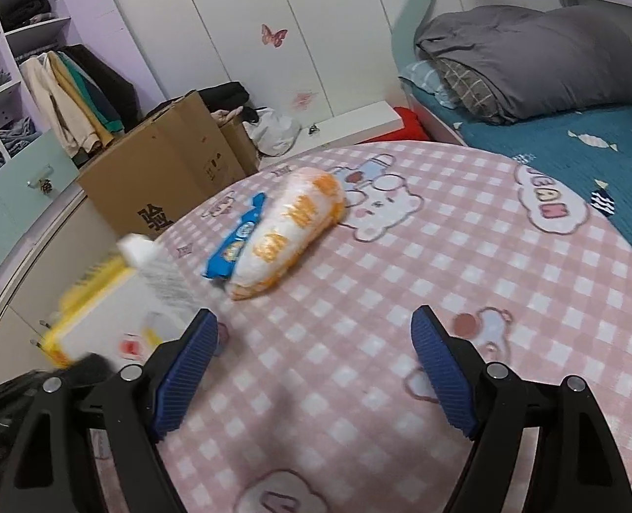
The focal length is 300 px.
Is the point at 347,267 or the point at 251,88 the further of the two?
the point at 251,88

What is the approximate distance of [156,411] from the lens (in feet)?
0.214

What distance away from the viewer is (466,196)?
22.0 centimetres

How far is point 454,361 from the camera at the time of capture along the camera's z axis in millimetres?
80

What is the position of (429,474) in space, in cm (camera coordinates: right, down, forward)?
(5.2, 10.3, 10.7)

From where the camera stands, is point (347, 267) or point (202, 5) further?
point (202, 5)

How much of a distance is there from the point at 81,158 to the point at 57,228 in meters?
0.367

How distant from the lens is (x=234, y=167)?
1084 mm

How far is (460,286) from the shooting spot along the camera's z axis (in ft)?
0.564

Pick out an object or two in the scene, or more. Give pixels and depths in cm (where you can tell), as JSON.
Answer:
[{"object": "pink checked worktop", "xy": [534, 322], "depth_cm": 13.3}, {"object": "orange-white bag", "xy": [291, 236], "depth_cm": 22.0}, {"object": "blue wrapper", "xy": [234, 248]}]

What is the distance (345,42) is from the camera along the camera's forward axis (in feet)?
3.666

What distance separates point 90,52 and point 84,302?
1556mm

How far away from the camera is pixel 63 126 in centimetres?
77.2

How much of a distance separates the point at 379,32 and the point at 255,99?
0.678 metres

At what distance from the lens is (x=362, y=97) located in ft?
4.291

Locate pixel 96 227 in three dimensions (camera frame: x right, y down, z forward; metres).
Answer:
(-0.790, -0.086, 0.883)

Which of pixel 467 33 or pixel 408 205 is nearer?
pixel 408 205

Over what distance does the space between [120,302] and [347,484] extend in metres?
0.142
